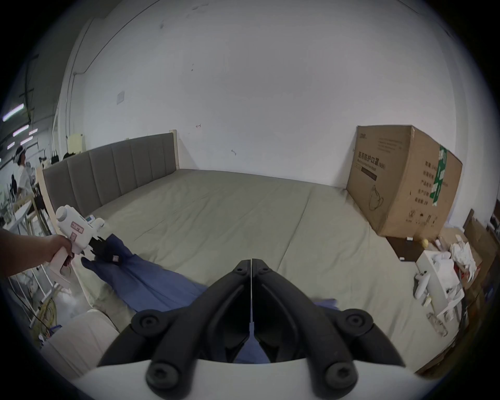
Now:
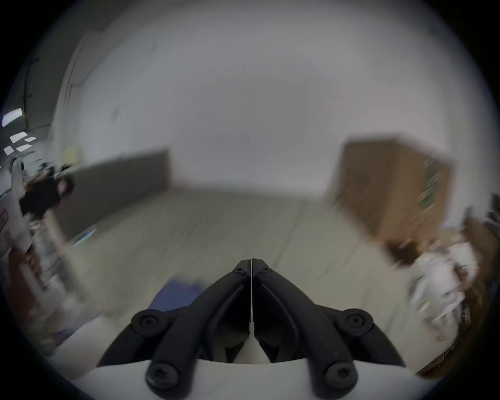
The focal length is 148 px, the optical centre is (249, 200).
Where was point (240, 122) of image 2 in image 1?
[249, 106]
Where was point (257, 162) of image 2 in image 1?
[265, 147]
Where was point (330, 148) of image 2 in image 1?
[340, 137]
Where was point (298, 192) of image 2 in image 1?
[306, 180]
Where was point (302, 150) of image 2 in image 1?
[311, 137]
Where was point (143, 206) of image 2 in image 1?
[148, 191]
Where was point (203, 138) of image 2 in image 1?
[210, 122]
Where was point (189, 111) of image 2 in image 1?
[197, 95]
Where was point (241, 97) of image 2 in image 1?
[250, 82]
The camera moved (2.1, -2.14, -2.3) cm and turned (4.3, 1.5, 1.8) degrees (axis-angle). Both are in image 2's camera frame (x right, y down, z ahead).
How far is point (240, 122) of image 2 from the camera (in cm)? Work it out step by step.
Match in image 1: (249, 106)
Lens distortion: too large to triangulate
Estimated depth ≈ 104.5 cm
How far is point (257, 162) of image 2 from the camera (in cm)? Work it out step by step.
Match in image 1: (265, 147)
Lens distortion: small
With the camera's turn undone = (265, 147) rotated by (-4.3, -1.5, -1.8) degrees = (259, 159)
Disparity in y = 159 - 162 = -3 px, too small to triangulate
Estimated depth ≈ 112.8 cm
